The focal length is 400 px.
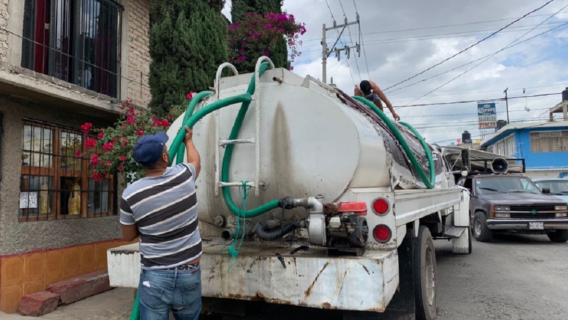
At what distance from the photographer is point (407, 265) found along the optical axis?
3.74 m

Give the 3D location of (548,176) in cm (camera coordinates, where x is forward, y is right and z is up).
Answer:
(2742, 1797, -115)

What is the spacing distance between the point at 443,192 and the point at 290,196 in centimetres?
302

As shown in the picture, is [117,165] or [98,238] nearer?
[117,165]

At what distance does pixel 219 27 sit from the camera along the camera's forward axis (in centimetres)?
755

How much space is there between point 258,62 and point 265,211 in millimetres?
1262

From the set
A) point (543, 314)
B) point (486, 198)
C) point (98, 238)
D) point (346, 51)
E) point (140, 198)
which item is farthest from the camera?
point (346, 51)

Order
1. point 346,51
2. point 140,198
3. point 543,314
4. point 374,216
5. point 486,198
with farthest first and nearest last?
point 346,51 > point 486,198 > point 543,314 > point 374,216 > point 140,198

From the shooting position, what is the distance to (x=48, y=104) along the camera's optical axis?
5852mm

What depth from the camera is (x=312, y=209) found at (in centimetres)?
301

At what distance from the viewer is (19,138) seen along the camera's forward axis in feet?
17.9

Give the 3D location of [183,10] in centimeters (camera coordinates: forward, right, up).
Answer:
(724, -181, 268)

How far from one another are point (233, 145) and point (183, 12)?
4.55 m

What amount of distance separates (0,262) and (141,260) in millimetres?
3622

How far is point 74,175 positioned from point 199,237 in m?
4.55

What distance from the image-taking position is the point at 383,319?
3.46 metres

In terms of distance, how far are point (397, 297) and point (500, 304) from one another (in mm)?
2289

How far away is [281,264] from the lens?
2.97m

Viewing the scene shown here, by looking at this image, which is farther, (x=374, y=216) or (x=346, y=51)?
(x=346, y=51)

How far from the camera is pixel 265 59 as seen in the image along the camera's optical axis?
3.59m

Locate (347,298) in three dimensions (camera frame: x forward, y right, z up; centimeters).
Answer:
(274, 43, -94)

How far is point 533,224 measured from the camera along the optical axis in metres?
9.72

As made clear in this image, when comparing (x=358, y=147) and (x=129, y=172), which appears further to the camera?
(x=129, y=172)
